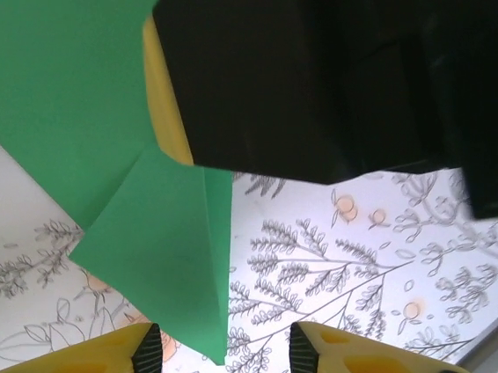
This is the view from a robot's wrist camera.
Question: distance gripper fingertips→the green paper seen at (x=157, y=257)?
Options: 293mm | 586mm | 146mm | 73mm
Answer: 73mm

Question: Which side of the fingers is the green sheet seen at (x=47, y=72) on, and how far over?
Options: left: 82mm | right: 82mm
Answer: left: 82mm

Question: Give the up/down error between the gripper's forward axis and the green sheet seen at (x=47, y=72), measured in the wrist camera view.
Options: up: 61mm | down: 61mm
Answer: up: 61mm

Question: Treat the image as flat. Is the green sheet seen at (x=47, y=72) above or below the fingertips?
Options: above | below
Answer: above

